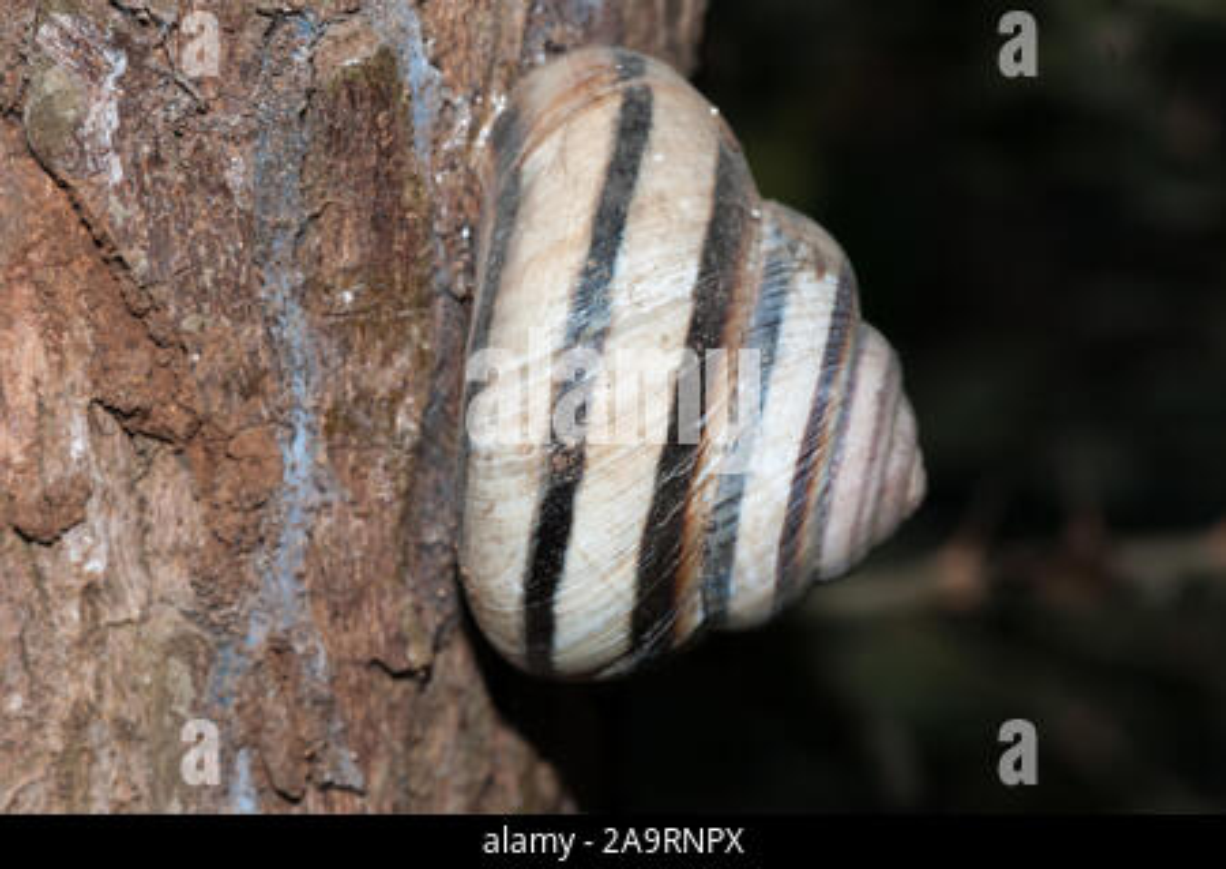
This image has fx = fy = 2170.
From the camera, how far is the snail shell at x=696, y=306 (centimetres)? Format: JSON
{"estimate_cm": 8.6}
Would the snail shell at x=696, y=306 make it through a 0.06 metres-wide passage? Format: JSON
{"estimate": true}
